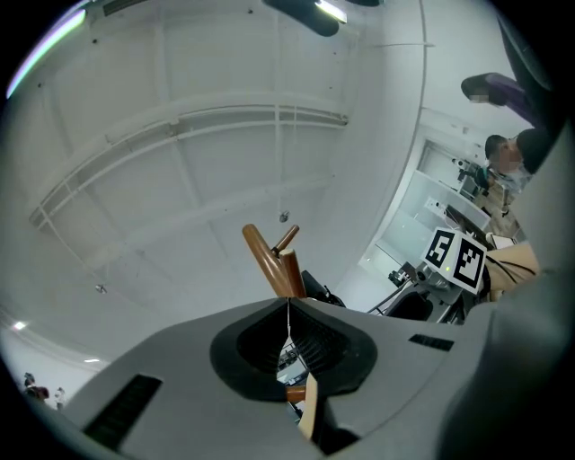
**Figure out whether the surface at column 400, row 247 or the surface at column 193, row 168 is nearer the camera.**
surface at column 193, row 168

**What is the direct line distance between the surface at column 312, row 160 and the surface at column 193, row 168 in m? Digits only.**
2.01

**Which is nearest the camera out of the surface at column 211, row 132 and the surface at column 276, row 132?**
surface at column 211, row 132

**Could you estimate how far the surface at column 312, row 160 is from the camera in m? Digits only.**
2.40

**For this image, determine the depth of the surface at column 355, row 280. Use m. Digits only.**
4.01

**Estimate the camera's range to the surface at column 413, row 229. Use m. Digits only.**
3.21

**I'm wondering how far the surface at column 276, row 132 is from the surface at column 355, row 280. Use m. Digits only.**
4.51

